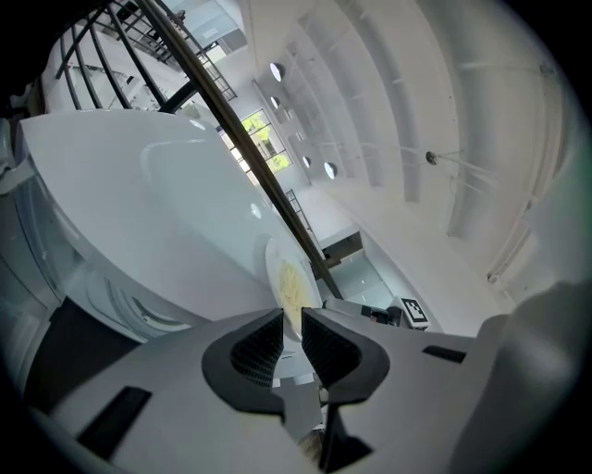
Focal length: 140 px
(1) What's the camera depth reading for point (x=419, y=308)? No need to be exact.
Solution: 0.2 meters
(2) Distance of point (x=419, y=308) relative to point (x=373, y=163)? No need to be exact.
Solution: 4.5 meters
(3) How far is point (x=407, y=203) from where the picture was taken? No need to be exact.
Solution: 3.1 meters
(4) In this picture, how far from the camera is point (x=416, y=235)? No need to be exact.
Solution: 2.5 meters
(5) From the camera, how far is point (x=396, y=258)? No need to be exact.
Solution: 2.5 meters
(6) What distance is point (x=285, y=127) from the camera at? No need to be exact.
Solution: 5.3 meters
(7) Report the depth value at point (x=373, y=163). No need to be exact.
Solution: 3.5 meters
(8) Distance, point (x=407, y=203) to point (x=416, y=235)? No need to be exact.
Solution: 1.1 meters
